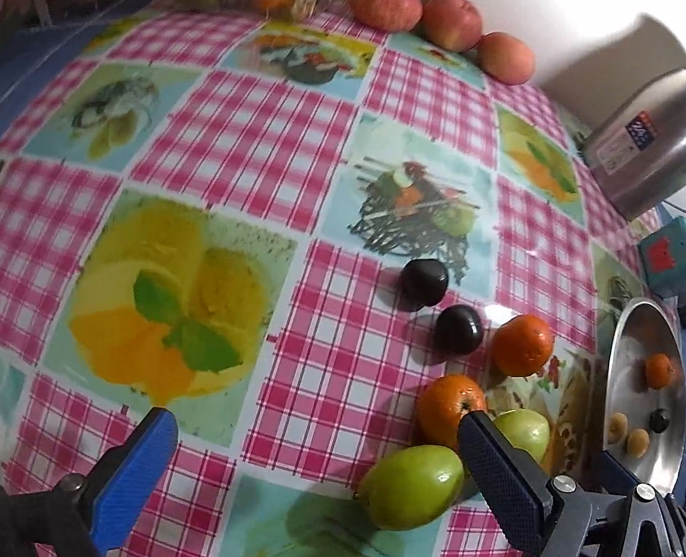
Prompt: Depth of the green fruit at (413, 485) from the viewer?
A. 8.4 centimeters
B. 16.8 centimeters
C. 11.9 centimeters
Response: C

Prompt: Quick one: depth of the spot at pixel (207, 218)?
A. 17.5 centimeters
B. 8.8 centimeters
C. 34.7 centimeters
Response: A

Prompt: Is the spot at pixel (112, 436) further back in the scene than the spot at pixel (496, 59)?
A. No
B. Yes
Response: A

Prompt: Q: distance between the green fruit at (413, 485) and the spot at pixel (198, 428)?
A. 6.5 centimeters
B. 10.1 centimeters
Response: B

Prompt: What's the depth to the spot at pixel (39, 183)?
A. 15.3 centimeters
B. 8.8 centimeters
Response: A

Prompt: Between the spot at pixel (494, 157) and the spot at pixel (198, 428), which is at greater depth?
A. the spot at pixel (494, 157)
B. the spot at pixel (198, 428)
Response: A

